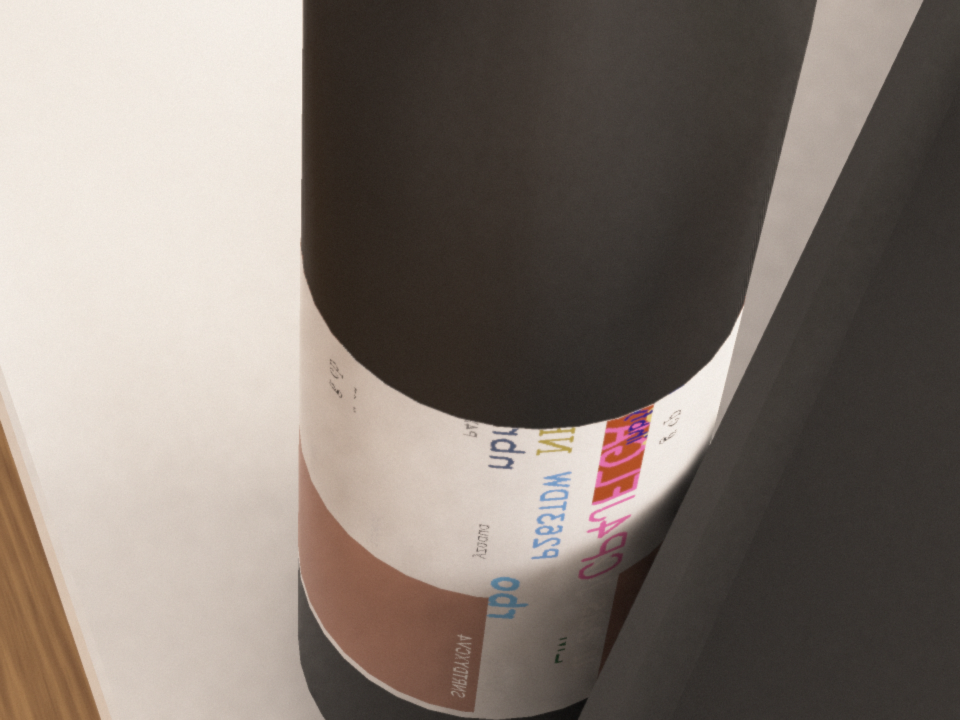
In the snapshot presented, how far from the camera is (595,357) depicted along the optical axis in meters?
0.45

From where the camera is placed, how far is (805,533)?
2.091ft

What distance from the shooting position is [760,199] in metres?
0.45

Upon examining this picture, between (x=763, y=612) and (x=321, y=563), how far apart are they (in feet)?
0.43

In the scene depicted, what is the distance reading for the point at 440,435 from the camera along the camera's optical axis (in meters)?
0.47

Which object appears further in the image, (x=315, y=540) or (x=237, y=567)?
(x=237, y=567)

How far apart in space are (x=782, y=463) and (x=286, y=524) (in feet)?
0.41

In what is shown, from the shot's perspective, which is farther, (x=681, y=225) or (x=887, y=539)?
(x=887, y=539)

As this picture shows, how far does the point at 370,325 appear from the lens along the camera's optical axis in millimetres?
460

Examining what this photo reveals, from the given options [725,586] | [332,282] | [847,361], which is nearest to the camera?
[332,282]

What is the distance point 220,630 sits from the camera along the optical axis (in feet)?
2.01

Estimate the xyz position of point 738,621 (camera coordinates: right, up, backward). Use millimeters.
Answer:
(64, -65, -621)

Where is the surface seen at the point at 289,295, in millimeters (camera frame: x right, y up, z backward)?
(-51, 17, -675)

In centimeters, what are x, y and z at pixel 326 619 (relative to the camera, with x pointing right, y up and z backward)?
(-3.4, -5.8, -56.3)

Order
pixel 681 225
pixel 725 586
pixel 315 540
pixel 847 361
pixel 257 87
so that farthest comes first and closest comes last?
pixel 257 87 > pixel 847 361 > pixel 725 586 > pixel 315 540 > pixel 681 225

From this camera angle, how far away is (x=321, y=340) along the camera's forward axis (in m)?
0.48

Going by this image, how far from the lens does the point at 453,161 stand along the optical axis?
0.41 meters

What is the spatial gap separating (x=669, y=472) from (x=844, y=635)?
0.14 metres

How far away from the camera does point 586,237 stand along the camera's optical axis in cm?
42.1

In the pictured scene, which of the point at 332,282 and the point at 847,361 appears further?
the point at 847,361

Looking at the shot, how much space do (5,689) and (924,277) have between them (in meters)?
1.05

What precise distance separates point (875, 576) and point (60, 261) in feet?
0.76
